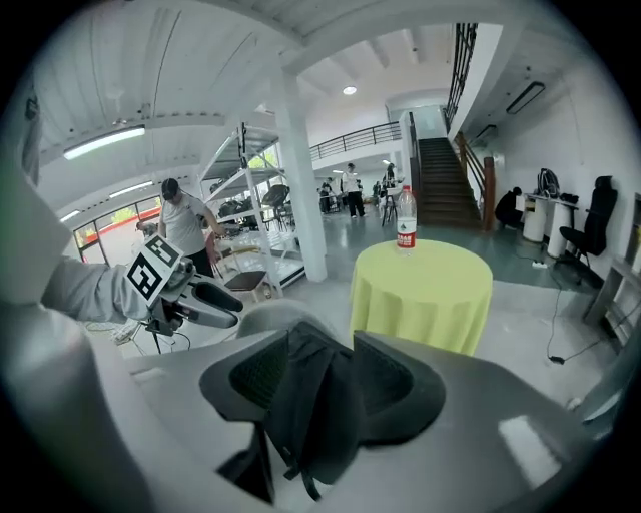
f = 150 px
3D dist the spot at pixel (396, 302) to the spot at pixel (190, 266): 54cm
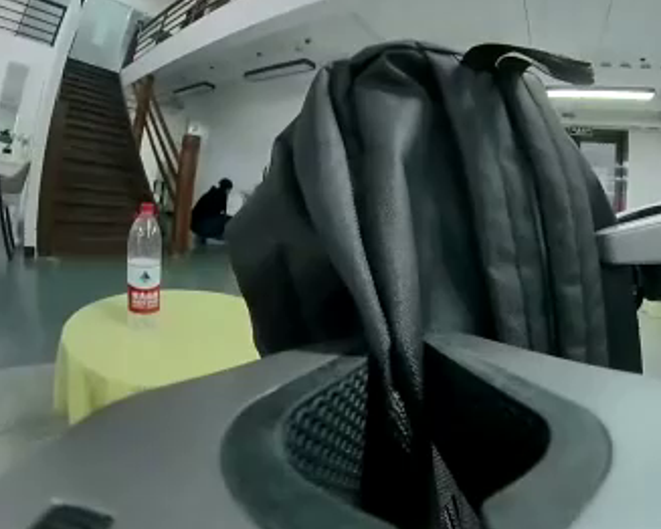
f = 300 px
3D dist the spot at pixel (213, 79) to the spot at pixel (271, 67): 179cm
